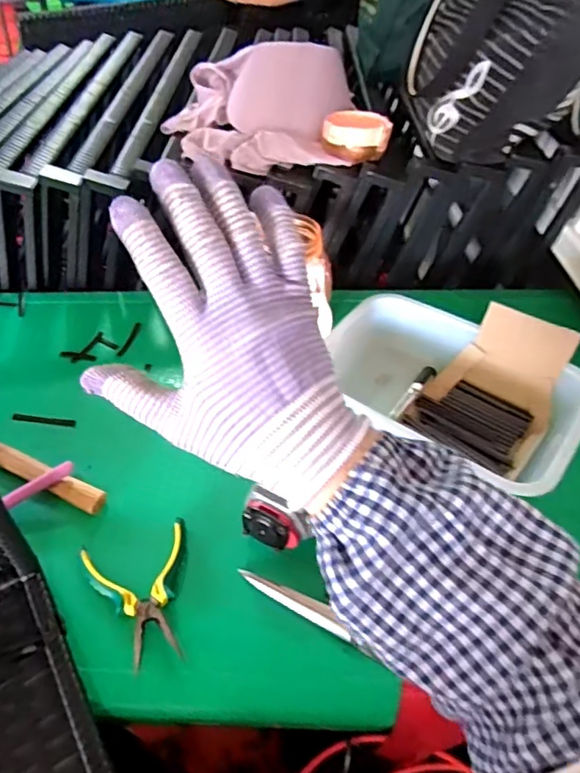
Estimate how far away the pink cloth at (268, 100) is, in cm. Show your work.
Edge pixels: (183, 109), (353, 108)
True size parallel to the image plane ≈ 24.6 cm
Size in pixels = sqrt((353 - 183)^2 + (109 - 108)^2) = 170 px
Focal length ≈ 560 px
Distance from the camera = focal length * true size / size in pixels = 560 * 24.6 / 170 = 81.0 cm
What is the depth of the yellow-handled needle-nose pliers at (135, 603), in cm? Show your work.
Edge pixels: (181, 519), (135, 671)
True size parallel to the image plane ≈ 15.4 cm
Size in pixels = sqrt((181 - 135)^2 + (671 - 519)^2) = 159 px
Distance from the camera = focal length * true size / size in pixels = 560 * 15.4 / 159 = 54.2 cm
